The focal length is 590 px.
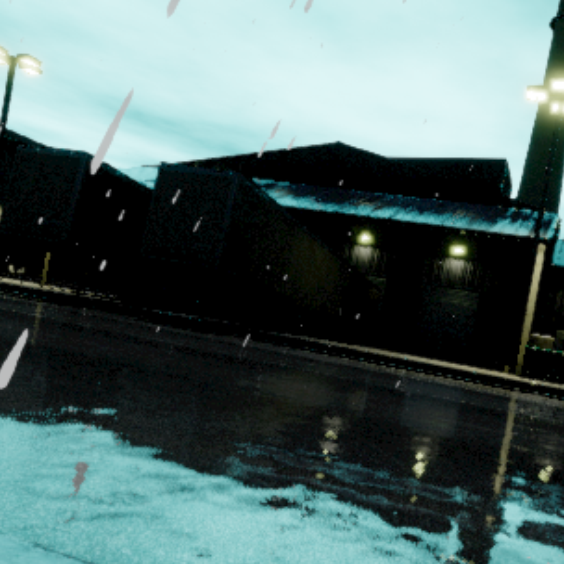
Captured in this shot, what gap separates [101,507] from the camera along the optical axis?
7.44 feet

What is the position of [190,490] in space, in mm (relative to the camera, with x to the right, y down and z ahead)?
(-380, 918, 2598)

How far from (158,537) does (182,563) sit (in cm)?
22

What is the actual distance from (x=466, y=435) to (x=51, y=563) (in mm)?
4938

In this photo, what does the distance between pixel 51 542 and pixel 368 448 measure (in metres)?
2.58

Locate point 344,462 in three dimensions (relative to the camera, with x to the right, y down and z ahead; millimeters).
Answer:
(393, 1119, 3522)

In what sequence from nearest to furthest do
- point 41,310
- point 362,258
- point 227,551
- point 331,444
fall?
point 227,551, point 331,444, point 41,310, point 362,258

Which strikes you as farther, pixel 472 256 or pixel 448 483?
pixel 472 256

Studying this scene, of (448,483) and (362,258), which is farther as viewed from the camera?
(362,258)

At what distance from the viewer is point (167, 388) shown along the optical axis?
18.2ft

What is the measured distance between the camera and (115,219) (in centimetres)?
2094

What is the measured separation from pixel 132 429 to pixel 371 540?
6.19 feet

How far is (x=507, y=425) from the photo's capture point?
6698mm

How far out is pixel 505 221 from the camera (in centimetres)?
2531

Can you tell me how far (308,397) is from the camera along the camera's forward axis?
6427 mm

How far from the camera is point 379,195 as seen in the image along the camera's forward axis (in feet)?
102

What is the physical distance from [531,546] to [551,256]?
27.9 meters

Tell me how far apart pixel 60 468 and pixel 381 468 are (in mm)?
1776

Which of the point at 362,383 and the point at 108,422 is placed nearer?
the point at 108,422

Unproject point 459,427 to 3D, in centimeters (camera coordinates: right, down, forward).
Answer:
(187, 154, 588)

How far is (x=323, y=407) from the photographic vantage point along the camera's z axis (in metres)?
5.87

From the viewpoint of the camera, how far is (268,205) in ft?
63.1

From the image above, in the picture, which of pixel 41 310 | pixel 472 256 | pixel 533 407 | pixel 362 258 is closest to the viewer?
pixel 533 407
